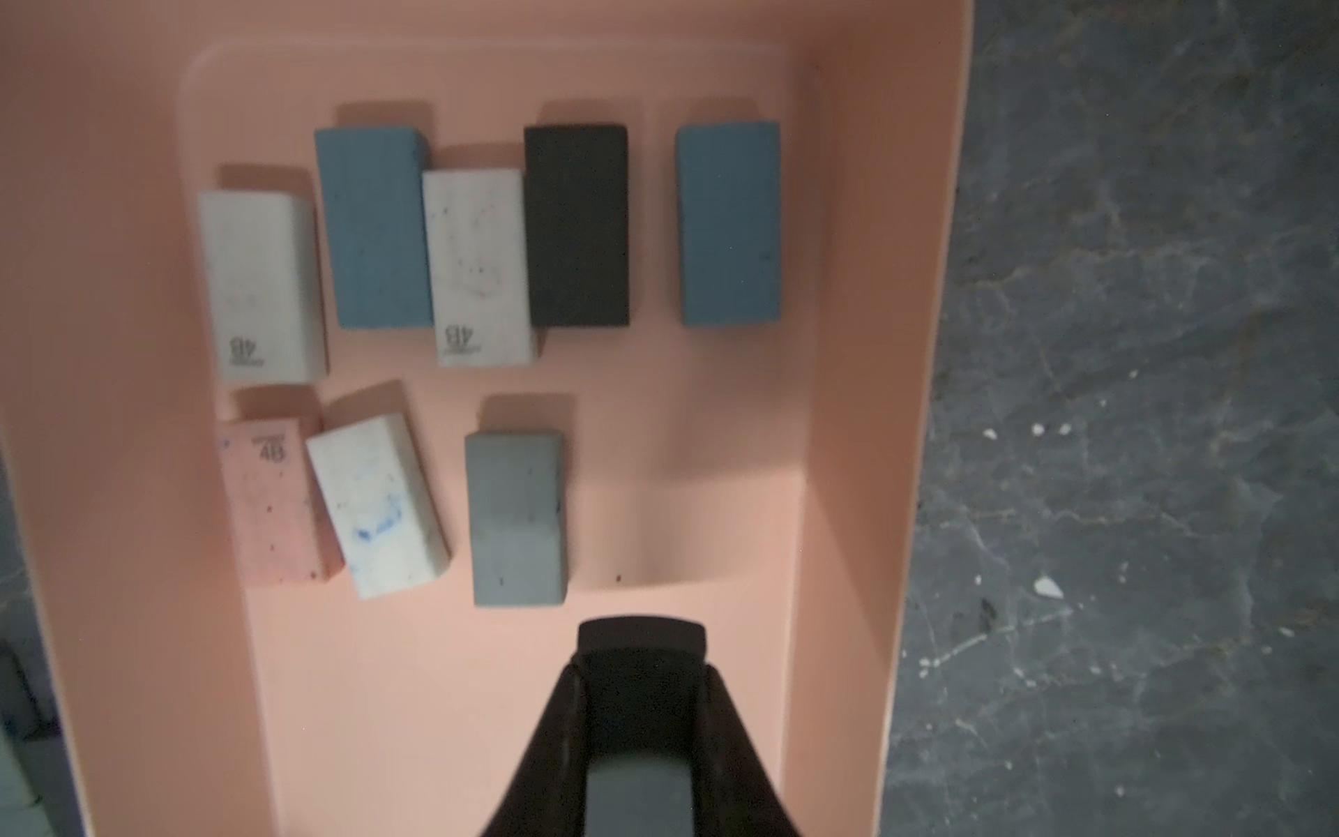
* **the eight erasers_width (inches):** 0.9
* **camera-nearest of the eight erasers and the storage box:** eight erasers
